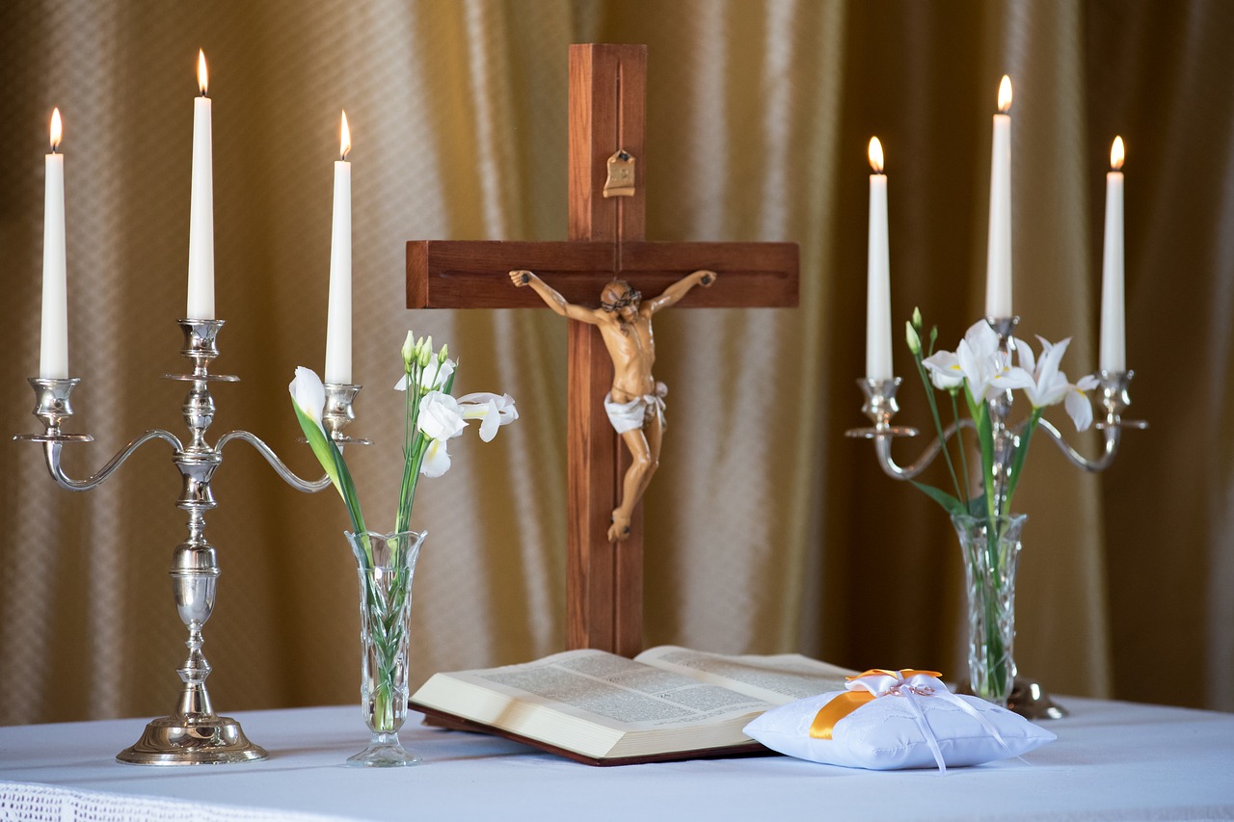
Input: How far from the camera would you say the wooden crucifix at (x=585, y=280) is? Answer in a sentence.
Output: The camera is 2.18 m from the wooden crucifix at (x=585, y=280).
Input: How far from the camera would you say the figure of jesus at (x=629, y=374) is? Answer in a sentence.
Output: The camera is 2.15 m from the figure of jesus at (x=629, y=374).
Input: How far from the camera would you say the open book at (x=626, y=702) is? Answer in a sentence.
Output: The camera is 1.94 m from the open book at (x=626, y=702).
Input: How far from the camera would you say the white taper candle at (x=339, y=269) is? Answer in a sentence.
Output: The camera is 1.89 m from the white taper candle at (x=339, y=269).
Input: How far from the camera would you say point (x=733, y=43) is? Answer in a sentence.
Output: The camera is 2.65 m from point (x=733, y=43).
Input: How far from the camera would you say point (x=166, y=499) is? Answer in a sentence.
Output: The camera is 2.42 m from point (x=166, y=499).
